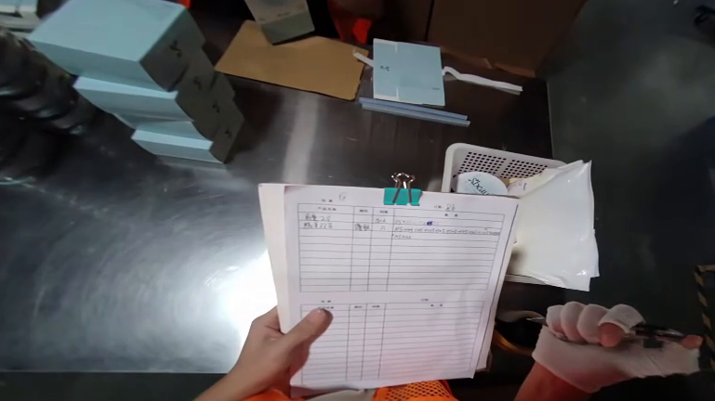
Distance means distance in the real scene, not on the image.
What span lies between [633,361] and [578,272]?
0.365 m

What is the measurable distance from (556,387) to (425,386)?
152 millimetres

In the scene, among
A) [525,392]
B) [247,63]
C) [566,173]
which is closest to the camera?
[525,392]

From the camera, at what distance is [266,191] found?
0.279 meters

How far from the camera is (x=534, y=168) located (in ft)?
2.156

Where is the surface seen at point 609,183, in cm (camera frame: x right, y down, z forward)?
(159.4, -17.7, 162.0)

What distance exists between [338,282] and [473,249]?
5.61 inches

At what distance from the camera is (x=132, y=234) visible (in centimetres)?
73.2

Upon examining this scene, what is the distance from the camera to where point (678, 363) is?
5.61 inches

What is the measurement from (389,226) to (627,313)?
9.11 inches

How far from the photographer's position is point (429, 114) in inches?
33.18

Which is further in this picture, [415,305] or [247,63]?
[247,63]

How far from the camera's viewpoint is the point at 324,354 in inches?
11.91

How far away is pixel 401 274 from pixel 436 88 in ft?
2.781

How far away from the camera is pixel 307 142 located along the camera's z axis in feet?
9.881

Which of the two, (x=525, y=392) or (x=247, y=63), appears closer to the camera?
(x=525, y=392)

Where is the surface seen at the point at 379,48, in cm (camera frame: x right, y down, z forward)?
(8.1, -57.4, 98.3)

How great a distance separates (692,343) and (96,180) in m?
1.048

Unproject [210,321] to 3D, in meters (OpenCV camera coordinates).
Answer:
(-0.286, 0.322, 0.631)

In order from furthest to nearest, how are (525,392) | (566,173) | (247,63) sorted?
(247,63)
(566,173)
(525,392)

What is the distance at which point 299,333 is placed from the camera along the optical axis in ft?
0.936

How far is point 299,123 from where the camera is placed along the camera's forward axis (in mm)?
2816
